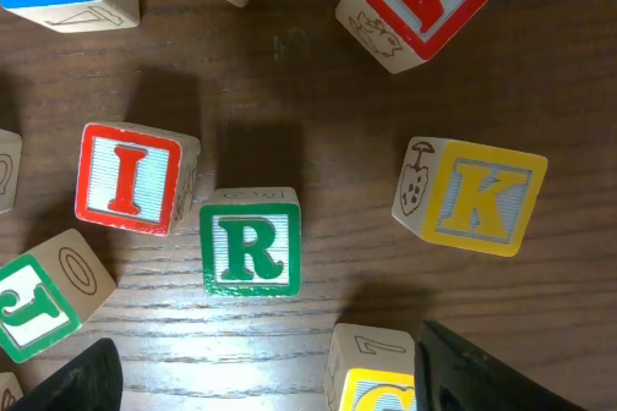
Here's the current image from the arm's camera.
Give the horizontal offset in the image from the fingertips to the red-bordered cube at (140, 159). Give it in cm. Left 3.4 cm
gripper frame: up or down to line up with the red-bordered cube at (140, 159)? Up
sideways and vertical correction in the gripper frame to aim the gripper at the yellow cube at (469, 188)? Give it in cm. Right 6.1 cm and up 3.2 cm
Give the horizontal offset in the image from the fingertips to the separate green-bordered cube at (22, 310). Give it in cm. Left 7.6 cm
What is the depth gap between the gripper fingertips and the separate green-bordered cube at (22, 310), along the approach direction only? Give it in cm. 3.2 cm
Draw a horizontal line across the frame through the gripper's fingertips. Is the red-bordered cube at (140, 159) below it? No
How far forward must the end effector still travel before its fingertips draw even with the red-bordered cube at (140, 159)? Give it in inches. 1.6 in
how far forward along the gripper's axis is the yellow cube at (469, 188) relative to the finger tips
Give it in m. 0.035 m
